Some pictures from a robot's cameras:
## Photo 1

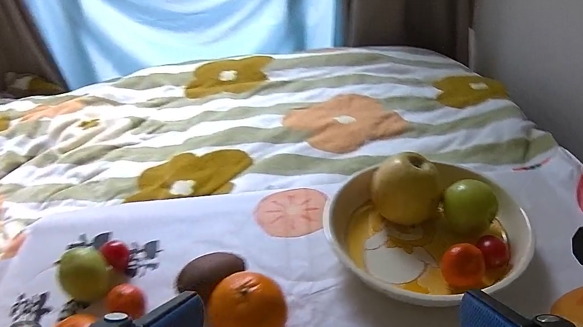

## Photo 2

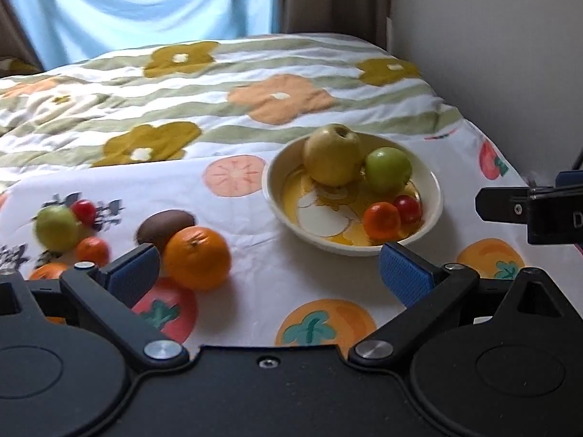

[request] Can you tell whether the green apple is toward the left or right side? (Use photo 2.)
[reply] left
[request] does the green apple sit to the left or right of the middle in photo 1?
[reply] left
